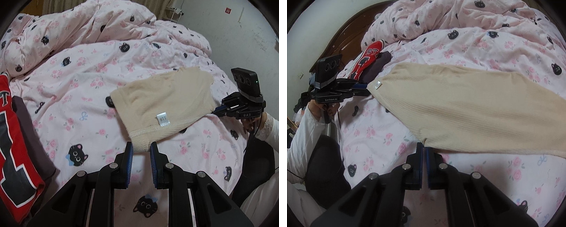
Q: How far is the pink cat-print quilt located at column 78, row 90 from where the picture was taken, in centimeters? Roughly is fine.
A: about 18 cm
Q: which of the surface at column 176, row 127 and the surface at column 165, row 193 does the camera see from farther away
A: the surface at column 176, row 127
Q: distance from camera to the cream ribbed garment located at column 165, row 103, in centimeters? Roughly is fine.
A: about 19 cm
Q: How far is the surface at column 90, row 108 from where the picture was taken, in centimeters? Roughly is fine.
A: about 16 cm
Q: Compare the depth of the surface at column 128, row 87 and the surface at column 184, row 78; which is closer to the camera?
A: the surface at column 128, row 87
